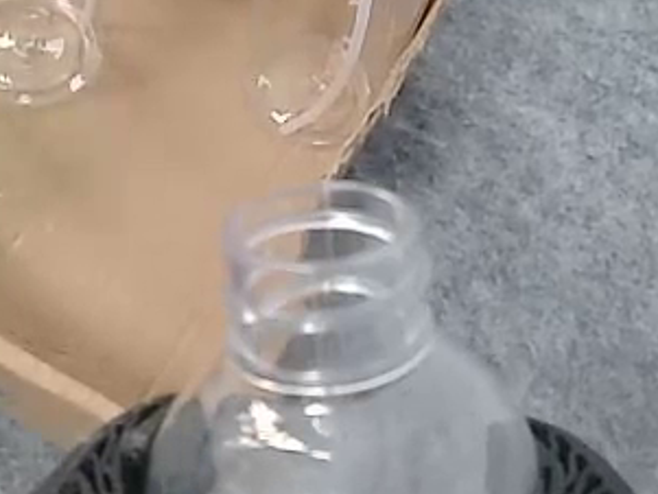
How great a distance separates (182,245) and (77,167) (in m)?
0.044

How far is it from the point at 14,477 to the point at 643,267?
22.3cm

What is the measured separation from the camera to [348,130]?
0.335 m

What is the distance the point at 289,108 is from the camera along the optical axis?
334mm

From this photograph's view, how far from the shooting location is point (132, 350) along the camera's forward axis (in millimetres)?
307

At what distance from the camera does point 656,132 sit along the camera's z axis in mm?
382

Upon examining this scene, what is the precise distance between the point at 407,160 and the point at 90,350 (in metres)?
0.130

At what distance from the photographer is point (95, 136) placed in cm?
33.9

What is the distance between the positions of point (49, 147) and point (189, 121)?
47mm

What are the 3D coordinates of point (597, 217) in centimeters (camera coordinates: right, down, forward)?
(10.0, -1.1, 36.1)

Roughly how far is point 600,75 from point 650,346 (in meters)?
0.115

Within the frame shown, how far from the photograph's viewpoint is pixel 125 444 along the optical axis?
121 millimetres

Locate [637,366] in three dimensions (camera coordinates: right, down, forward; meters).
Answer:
(0.107, 0.042, 0.337)

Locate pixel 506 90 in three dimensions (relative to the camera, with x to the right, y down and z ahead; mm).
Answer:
(69, -61, 379)

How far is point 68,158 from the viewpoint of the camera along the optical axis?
33.4 centimetres

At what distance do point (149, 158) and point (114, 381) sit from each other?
0.079m

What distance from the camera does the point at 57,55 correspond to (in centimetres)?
33.1

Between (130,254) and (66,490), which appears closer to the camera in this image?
(66,490)

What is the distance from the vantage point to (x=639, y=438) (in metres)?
0.325
